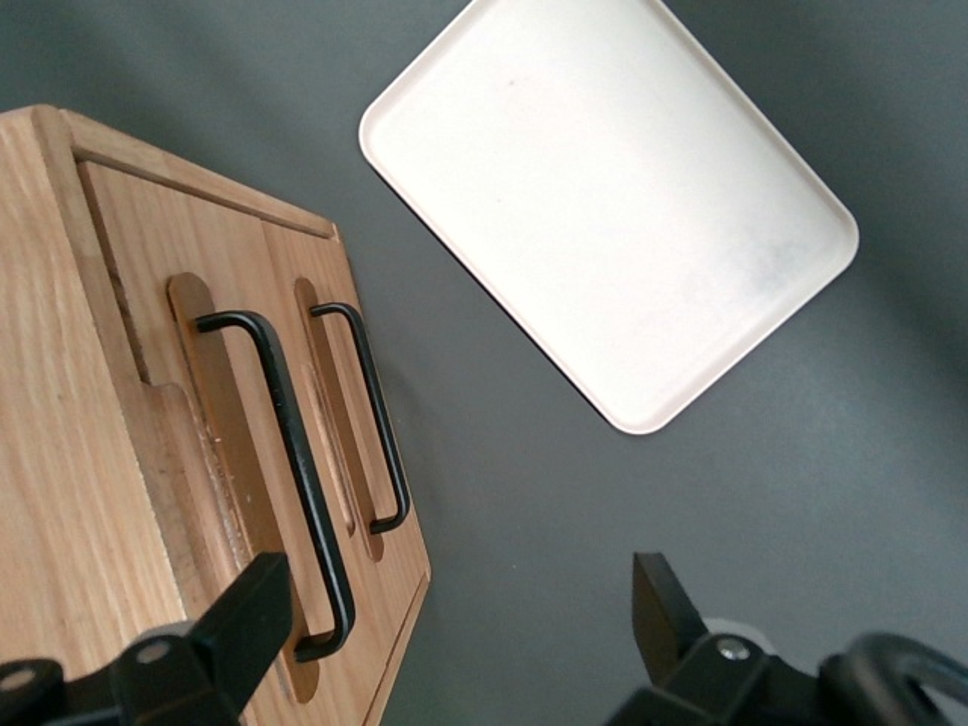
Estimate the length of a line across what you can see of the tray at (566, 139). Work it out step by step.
Real span ≈ 27.0 cm
Edges: (489, 290), (725, 74)
Apparent span = √((725 − 489)² + (290 − 74)²) = 320 px
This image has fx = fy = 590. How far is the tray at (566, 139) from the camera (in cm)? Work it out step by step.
Depth = focal length × real span ÷ apparent span = 590 × 27.0 ÷ 320 = 49.8 cm
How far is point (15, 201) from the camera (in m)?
0.201
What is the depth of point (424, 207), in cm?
51.7
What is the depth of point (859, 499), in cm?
52.1
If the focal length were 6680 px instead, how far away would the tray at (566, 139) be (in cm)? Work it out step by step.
Depth = focal length × real span ÷ apparent span = 6680 × 27.0 ÷ 320 = 563.6 cm
